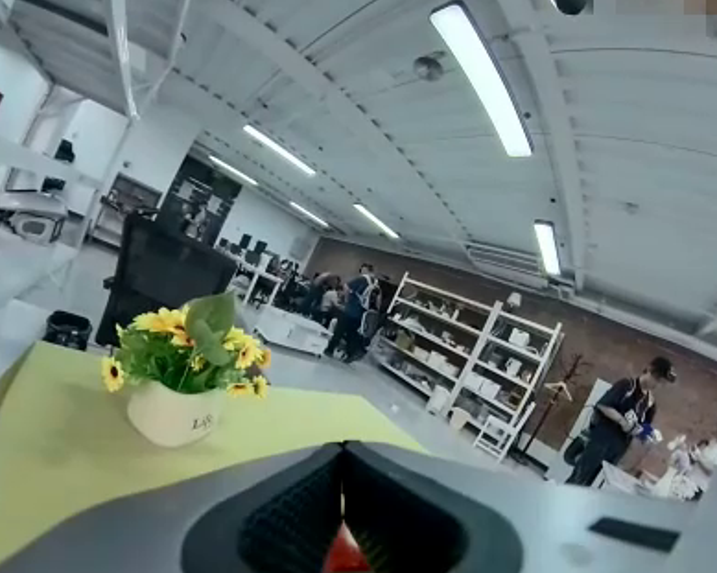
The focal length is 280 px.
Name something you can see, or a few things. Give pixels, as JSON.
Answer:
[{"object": "apple", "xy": [340, 548]}]

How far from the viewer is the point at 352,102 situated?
2.664 metres

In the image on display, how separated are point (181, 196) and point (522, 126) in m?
4.843

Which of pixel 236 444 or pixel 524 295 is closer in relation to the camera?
pixel 236 444

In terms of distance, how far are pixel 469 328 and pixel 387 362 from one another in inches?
59.90

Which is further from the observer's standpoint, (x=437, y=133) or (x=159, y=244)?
(x=437, y=133)

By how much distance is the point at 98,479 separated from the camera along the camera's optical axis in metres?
0.169

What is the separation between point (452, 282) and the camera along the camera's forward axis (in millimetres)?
4888

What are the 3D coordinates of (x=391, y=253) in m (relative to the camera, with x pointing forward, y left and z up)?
(5.270, -0.628, 0.629)

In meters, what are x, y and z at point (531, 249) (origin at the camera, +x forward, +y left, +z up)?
(3.855, -2.574, 0.572)

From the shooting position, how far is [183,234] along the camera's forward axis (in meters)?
0.951

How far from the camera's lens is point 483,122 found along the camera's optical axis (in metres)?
2.175

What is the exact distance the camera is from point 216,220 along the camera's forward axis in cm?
452.6

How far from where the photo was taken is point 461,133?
2.462 meters

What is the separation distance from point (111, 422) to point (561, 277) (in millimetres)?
4730

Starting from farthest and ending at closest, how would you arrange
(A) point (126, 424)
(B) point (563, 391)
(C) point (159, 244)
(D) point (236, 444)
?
1. (B) point (563, 391)
2. (C) point (159, 244)
3. (D) point (236, 444)
4. (A) point (126, 424)

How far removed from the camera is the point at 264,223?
4713 mm

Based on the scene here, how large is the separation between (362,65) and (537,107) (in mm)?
1457
